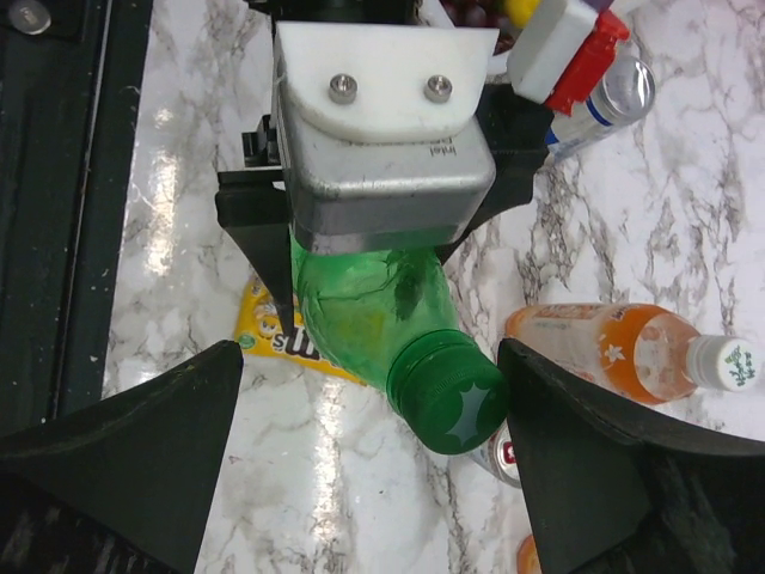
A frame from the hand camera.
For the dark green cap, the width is 0.027 meters.
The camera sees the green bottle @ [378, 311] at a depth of 0.151 meters.
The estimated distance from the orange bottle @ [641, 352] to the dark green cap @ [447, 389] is 0.218 meters.
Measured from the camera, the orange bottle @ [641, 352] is 0.286 meters away.
